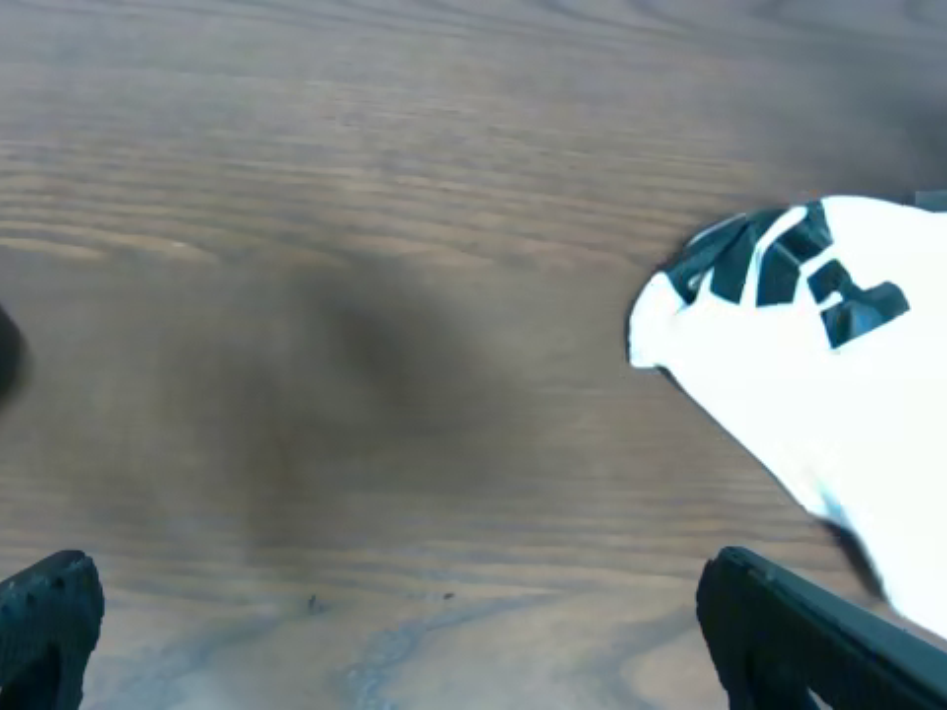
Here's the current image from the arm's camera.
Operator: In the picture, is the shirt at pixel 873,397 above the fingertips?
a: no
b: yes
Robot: b: yes
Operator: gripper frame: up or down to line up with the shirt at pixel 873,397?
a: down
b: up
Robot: a: down
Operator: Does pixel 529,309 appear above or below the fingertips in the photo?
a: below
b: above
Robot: b: above
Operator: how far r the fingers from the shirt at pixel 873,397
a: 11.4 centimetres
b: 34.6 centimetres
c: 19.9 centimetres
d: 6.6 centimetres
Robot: b: 34.6 centimetres
